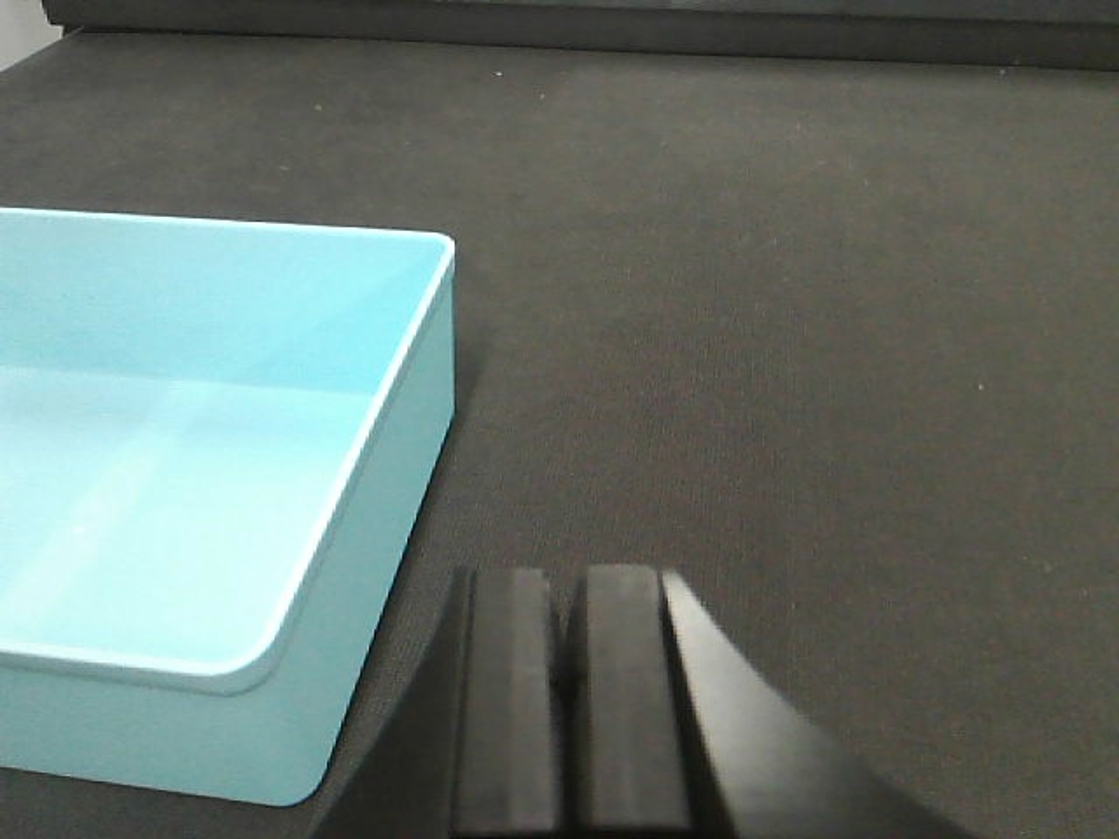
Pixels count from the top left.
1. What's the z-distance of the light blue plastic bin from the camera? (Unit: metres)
Around 0.442 meters
